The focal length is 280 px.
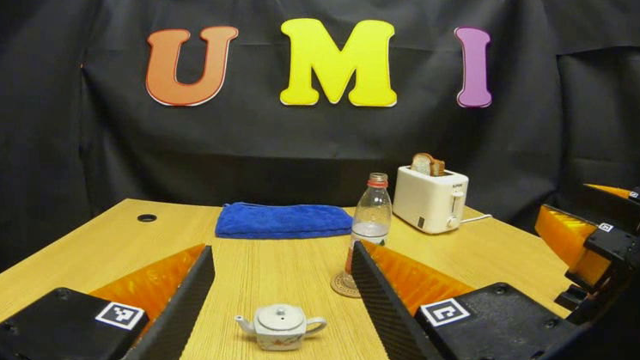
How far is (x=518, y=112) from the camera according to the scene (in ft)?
2.363

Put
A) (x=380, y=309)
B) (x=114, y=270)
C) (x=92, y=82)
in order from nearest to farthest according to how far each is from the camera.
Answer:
(x=380, y=309)
(x=114, y=270)
(x=92, y=82)

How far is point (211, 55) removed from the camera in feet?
2.225

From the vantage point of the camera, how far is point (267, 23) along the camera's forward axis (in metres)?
0.667

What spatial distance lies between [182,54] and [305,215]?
638mm

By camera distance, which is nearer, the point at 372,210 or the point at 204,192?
the point at 372,210

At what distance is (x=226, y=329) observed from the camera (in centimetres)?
29.7

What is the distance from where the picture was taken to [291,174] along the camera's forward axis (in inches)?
29.87

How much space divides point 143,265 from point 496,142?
3.279 ft

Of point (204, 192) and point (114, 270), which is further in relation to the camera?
point (204, 192)

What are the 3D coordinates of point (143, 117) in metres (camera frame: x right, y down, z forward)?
(-0.516, -0.192, 0.666)

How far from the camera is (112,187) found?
708 millimetres

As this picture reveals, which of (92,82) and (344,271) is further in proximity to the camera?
(92,82)

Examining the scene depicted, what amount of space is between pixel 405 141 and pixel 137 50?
0.888 metres

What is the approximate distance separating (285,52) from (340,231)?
0.559 meters

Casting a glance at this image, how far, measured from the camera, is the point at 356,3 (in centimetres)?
65.7

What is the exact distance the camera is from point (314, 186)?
774 mm

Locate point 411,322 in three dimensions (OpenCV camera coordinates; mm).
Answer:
(34, 59, 82)

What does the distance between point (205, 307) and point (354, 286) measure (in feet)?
0.752

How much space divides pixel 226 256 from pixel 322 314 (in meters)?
0.237

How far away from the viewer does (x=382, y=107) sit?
0.727 m

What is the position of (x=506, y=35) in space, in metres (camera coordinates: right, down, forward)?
(0.669, -0.505, 0.654)

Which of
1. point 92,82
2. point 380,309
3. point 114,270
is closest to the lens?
point 380,309
